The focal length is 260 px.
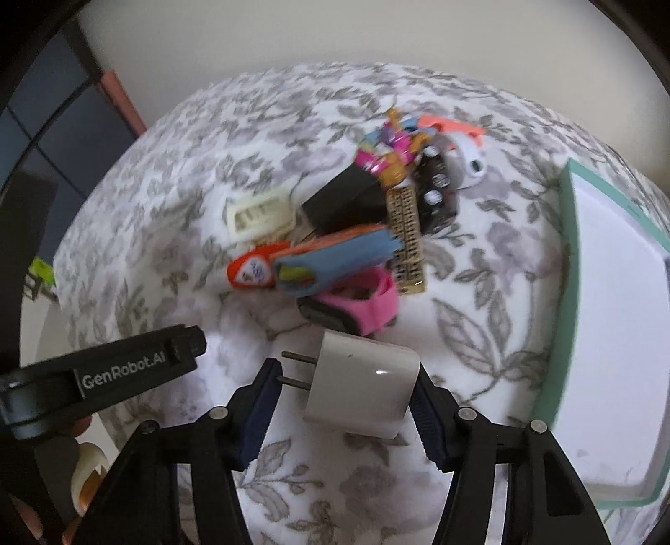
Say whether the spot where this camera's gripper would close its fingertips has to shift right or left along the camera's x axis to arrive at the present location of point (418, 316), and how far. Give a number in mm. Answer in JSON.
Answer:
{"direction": "right", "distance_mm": 48}

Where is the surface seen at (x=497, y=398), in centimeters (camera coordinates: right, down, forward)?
(9.6, 6.2, 12.6)

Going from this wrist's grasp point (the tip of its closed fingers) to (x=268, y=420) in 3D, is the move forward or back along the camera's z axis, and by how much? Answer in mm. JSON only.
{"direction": "back", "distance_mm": 39}

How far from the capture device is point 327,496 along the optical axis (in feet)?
0.392

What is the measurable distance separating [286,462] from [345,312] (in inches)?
3.96

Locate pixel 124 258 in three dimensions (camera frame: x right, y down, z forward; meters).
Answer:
(-0.267, -0.046, 0.235)

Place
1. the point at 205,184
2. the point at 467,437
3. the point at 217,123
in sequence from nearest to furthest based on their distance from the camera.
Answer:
the point at 467,437 < the point at 205,184 < the point at 217,123

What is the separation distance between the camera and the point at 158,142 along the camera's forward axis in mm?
371

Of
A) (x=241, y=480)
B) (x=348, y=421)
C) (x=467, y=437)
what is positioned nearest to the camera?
(x=467, y=437)

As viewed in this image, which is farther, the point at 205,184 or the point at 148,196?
the point at 148,196

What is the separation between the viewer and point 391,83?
0.289 m

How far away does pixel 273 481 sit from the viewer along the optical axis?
0.127 metres

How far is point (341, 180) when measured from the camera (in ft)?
0.521

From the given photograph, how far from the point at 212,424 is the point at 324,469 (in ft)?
0.304

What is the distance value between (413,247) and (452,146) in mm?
89

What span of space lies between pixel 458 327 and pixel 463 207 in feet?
0.324

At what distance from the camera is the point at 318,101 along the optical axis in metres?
0.288

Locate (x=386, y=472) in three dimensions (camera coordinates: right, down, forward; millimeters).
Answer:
(27, 102, 122)

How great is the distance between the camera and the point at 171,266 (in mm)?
208

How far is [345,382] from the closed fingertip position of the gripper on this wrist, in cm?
3.0

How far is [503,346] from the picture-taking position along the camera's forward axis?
13.7 centimetres

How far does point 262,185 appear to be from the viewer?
0.745 feet

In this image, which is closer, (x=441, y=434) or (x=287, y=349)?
(x=441, y=434)

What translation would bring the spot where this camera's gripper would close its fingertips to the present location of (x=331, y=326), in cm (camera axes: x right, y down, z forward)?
(-0.5, -2.0, 0.4)

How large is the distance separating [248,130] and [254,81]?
0.281 meters

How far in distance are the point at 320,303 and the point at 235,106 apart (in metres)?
0.441

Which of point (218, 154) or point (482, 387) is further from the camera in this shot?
point (218, 154)
